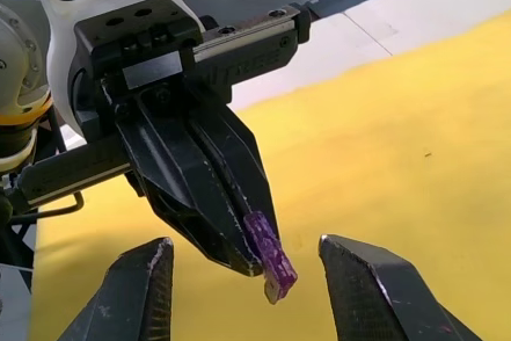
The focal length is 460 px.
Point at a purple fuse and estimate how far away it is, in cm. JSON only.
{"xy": [280, 275], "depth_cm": 9.4}
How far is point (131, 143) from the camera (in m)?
0.131
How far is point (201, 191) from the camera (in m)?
0.108
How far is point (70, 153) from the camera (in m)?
0.153
